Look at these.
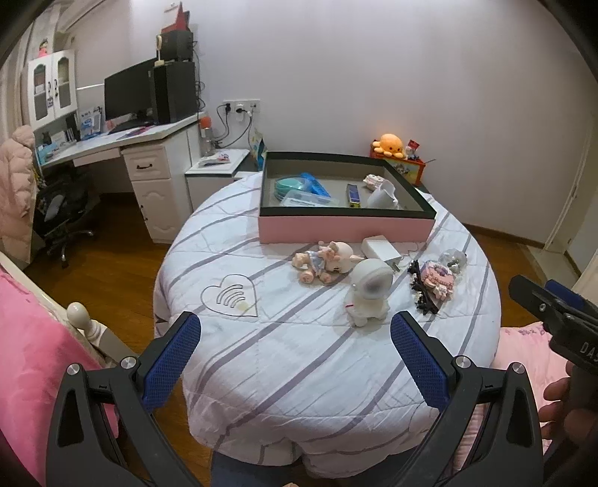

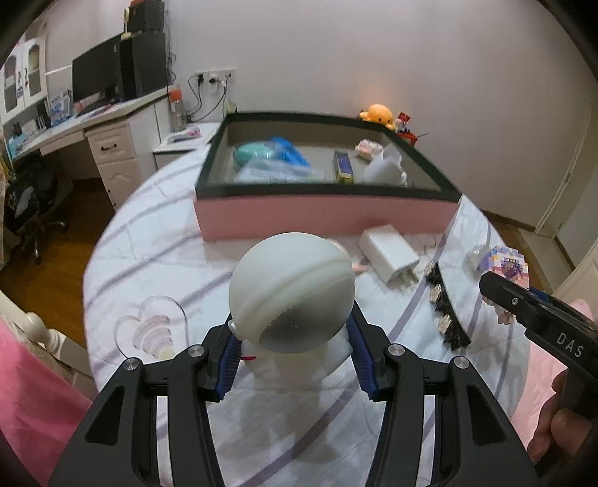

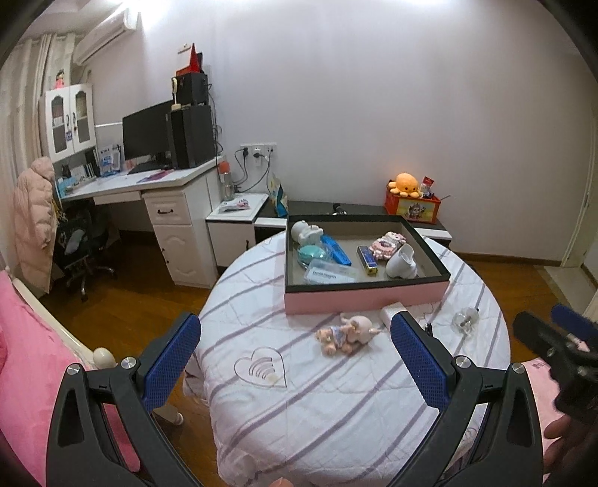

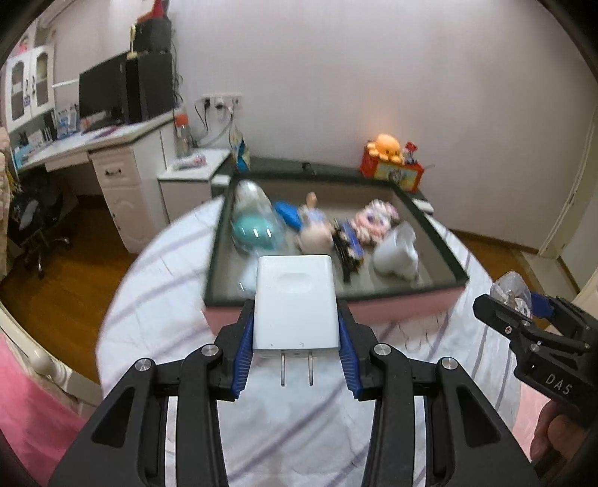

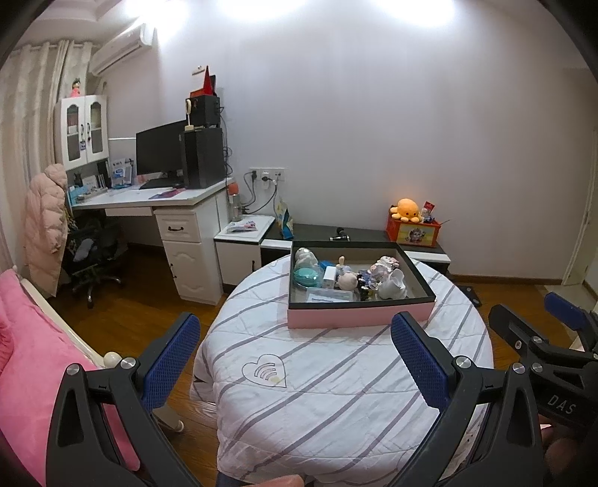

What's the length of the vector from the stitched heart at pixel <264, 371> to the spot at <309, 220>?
1370 mm.
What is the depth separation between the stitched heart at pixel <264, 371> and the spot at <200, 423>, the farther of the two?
427 mm.
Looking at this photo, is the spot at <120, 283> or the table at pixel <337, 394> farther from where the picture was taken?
The spot at <120, 283>.
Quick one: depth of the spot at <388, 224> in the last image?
1469 mm.
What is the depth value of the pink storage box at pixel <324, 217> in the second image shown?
206 mm.
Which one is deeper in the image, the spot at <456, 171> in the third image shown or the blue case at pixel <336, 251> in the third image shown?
The spot at <456, 171> in the third image shown.
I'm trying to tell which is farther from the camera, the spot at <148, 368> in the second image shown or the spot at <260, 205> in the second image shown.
The spot at <260, 205> in the second image shown.
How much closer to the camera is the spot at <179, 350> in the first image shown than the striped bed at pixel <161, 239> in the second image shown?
112 mm.
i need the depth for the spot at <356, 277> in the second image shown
194 mm.
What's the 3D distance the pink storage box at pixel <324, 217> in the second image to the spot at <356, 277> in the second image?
60 mm.
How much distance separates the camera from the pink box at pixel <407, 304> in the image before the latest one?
205 mm.
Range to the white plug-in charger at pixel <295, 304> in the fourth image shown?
106 mm.
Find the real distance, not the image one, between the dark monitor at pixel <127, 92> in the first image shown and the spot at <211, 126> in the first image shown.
714 mm.
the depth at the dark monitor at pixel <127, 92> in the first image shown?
985 mm.
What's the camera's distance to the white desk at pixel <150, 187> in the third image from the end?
1040 mm.
